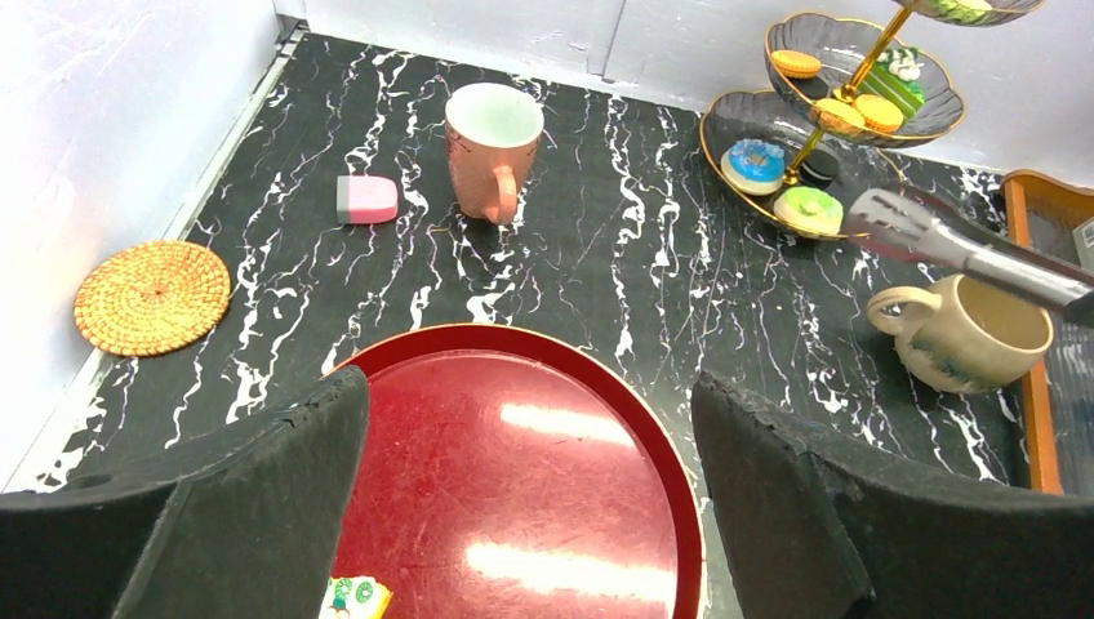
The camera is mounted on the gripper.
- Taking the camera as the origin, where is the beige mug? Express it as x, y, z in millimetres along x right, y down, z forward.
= (347, 17, 450)
